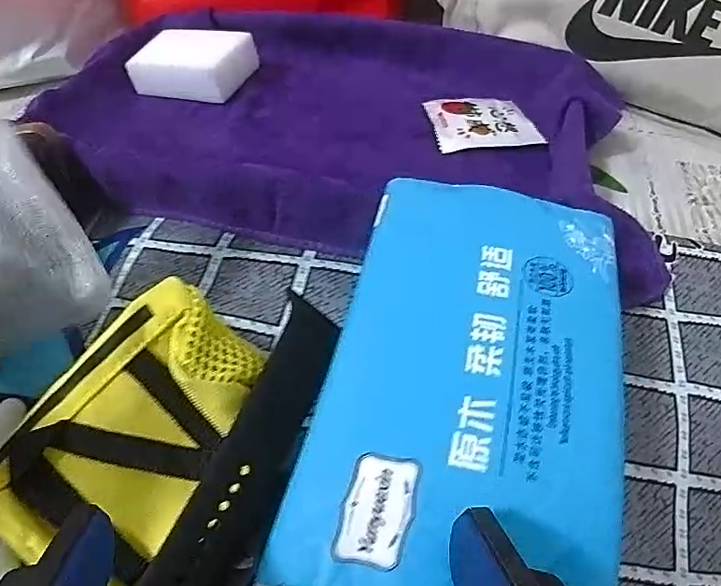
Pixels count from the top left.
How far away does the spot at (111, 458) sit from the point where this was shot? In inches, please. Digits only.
6.3

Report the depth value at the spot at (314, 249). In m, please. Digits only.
0.268

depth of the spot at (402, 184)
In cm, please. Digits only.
21.4

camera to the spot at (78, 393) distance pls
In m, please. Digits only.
0.164

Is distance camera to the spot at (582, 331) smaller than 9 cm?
No.

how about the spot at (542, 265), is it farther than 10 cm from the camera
Yes.

